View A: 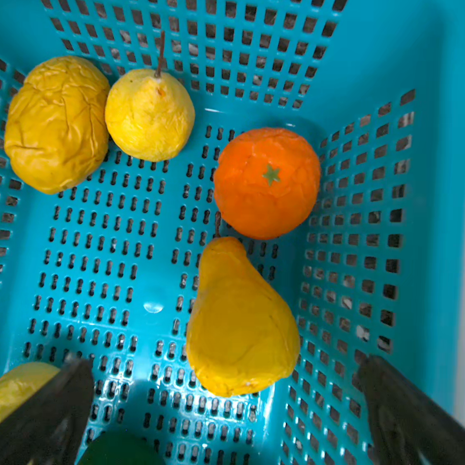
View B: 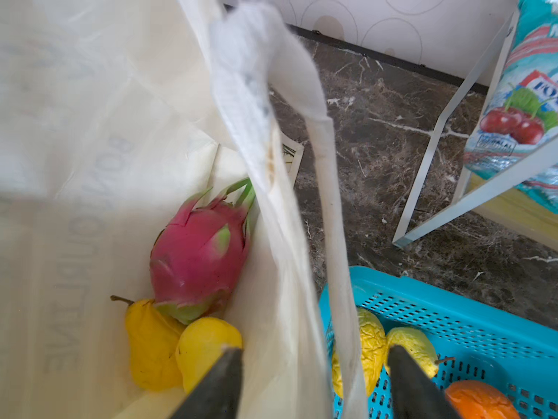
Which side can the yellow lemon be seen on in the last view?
right
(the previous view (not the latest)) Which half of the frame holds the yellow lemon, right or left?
left
